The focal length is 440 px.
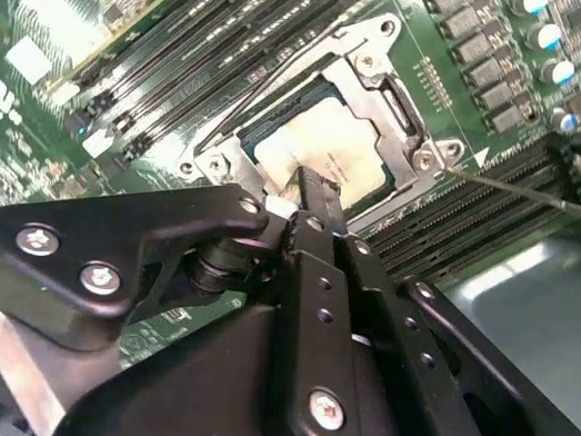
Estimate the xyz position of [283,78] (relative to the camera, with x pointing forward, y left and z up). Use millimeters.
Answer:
(168, 3, 53)

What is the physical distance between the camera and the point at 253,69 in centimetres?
16.6

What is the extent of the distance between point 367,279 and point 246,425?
2.28 inches

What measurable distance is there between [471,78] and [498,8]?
0.026m

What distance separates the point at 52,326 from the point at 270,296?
46 mm

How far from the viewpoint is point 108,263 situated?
7.2 centimetres

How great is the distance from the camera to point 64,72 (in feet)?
0.545

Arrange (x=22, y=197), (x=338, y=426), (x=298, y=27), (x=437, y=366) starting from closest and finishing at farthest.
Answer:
1. (x=338, y=426)
2. (x=437, y=366)
3. (x=298, y=27)
4. (x=22, y=197)

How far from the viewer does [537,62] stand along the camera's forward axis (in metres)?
0.170

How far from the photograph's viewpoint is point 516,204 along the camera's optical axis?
196 millimetres

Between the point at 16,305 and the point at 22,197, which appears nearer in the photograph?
the point at 16,305

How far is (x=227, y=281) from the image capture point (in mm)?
114

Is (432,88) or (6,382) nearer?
(6,382)

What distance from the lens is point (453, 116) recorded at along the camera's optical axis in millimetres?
179

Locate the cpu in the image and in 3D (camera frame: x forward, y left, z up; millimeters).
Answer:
(342, 137), at (173, -20, 32)

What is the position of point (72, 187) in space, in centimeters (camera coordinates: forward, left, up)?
(18.6, 9.4, 1.3)

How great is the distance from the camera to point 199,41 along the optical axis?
0.526 feet

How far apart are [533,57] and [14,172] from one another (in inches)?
8.51
